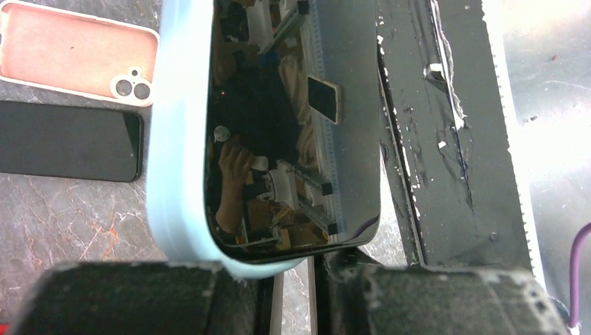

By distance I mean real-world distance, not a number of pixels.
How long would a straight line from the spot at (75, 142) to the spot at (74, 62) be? About 0.079 m
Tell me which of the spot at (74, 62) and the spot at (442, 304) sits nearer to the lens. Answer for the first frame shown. The spot at (442, 304)
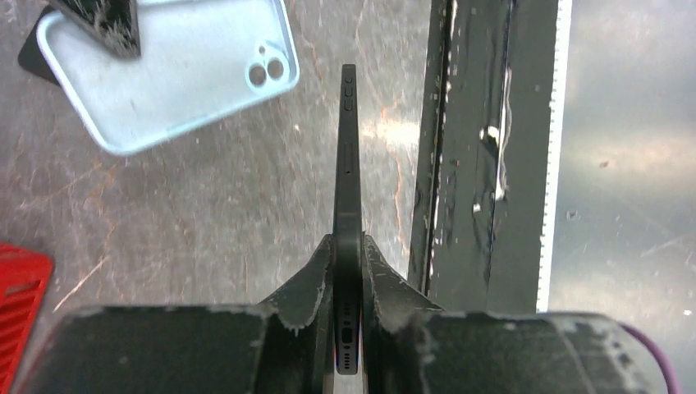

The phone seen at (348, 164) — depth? About 0.113 m
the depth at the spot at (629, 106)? About 0.376 m
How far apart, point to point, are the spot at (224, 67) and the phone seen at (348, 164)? About 0.182 m
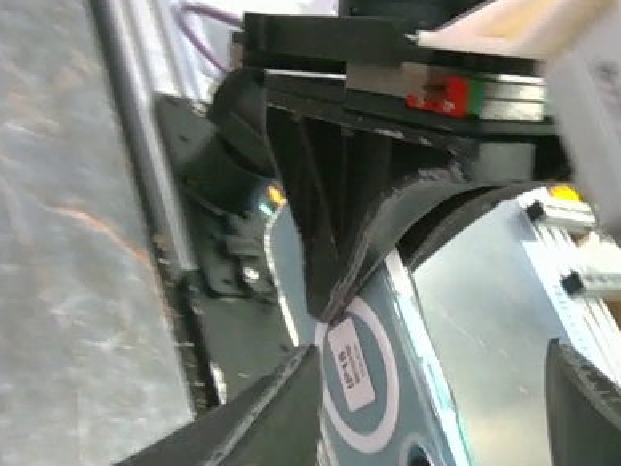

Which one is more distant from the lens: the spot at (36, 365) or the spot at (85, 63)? The spot at (85, 63)
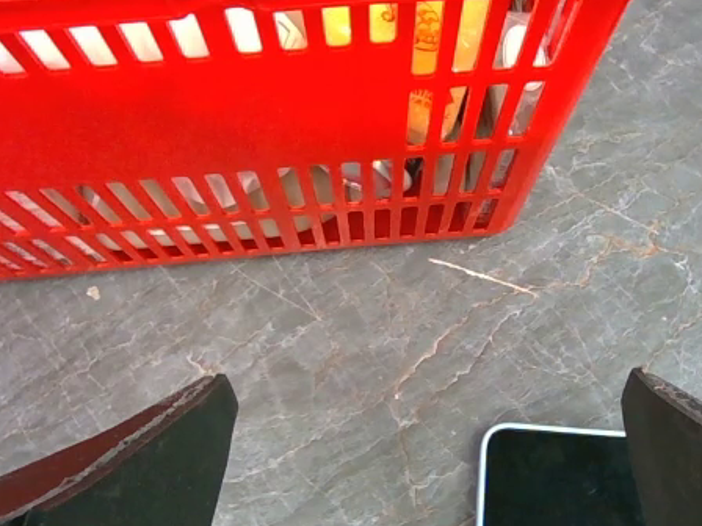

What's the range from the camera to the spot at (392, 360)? About 0.385 m
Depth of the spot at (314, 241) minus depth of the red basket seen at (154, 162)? About 0.093 m
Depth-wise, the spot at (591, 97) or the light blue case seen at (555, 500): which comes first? The light blue case seen at (555, 500)
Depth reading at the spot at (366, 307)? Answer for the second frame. About 0.076 m
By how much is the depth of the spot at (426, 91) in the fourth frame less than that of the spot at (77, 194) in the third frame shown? 0.263 m
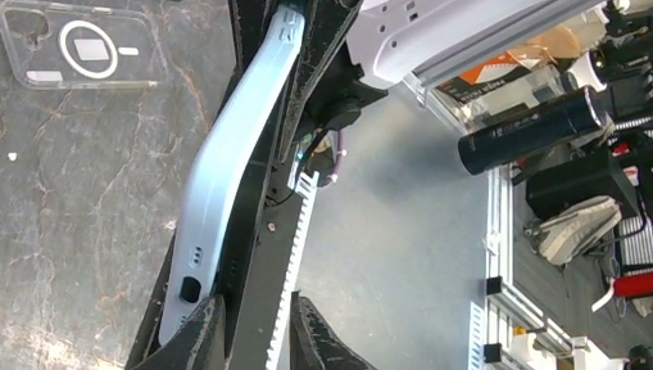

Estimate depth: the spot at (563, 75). About 0.949 m
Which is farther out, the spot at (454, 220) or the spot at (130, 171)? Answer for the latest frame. The spot at (454, 220)
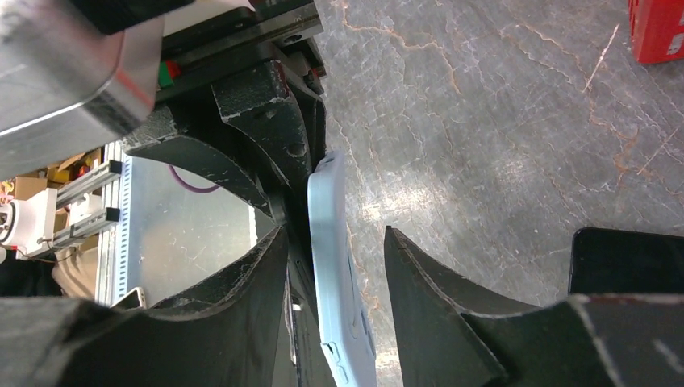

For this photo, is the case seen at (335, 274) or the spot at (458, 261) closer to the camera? The case seen at (335, 274)
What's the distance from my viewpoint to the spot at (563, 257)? About 0.314 m
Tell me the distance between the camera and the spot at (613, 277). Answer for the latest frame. About 0.286 m
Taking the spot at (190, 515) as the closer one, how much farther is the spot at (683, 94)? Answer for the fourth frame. About 0.326 m
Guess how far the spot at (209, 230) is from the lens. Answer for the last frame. About 0.571 m
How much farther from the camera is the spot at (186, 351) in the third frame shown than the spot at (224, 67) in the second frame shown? 0.263 m
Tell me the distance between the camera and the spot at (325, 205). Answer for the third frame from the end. About 0.353 m
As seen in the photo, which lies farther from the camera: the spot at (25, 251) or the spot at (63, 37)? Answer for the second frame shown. The spot at (25, 251)
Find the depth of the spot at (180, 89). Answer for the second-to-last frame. About 0.557 m
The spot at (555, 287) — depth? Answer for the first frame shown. About 0.342 m
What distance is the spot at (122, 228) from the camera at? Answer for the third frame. About 0.544 m
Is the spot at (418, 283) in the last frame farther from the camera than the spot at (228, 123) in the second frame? No
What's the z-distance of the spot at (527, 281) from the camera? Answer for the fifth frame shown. About 3.015 m
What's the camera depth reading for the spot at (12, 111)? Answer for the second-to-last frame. About 0.417 m
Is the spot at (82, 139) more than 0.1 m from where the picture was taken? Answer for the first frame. Yes
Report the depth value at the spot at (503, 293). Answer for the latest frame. About 0.334 m
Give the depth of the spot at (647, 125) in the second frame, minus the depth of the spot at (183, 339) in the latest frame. 0.329 m
